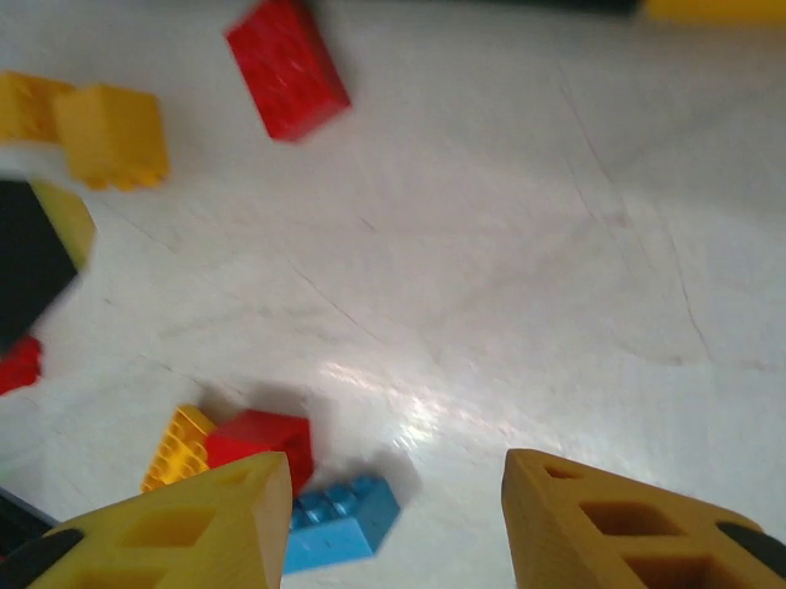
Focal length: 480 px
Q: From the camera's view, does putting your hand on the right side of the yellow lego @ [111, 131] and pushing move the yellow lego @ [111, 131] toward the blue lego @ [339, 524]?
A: no
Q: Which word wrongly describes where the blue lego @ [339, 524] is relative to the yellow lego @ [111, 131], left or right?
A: left
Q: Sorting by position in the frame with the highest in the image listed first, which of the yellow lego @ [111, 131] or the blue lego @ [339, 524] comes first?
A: the yellow lego
